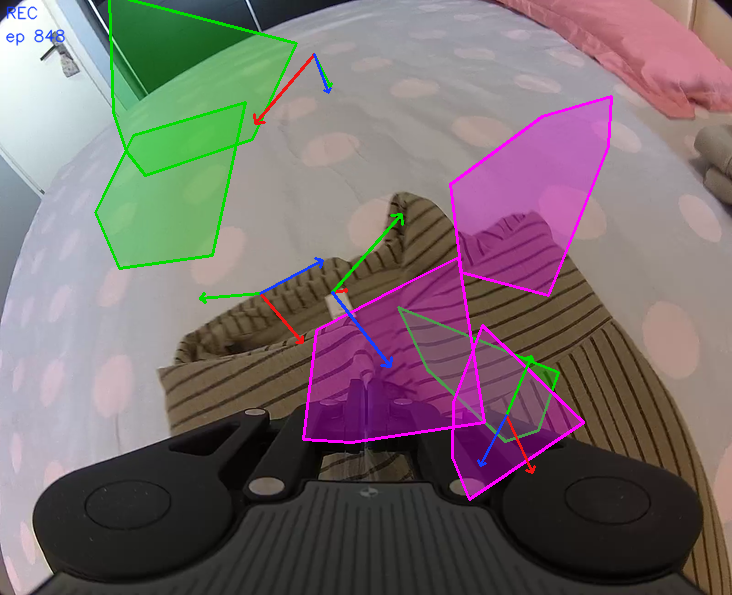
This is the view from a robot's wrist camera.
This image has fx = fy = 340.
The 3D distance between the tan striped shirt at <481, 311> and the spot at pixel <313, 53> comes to 63.8 centimeters.
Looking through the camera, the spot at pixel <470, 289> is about 21.9 centimeters away.
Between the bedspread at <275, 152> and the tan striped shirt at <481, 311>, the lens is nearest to the tan striped shirt.
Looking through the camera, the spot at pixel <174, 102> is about 61.7 centimeters away.
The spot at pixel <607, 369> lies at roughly 17.3 centimeters from the camera.
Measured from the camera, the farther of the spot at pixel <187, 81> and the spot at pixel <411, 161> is the spot at pixel <187, 81>.
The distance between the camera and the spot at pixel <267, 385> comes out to 20.3 centimeters.
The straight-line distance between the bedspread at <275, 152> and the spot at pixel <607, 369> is 40.3 centimeters.
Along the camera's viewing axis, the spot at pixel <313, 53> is 54.7 centimeters out.
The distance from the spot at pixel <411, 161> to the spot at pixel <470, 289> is 16.9 centimeters.
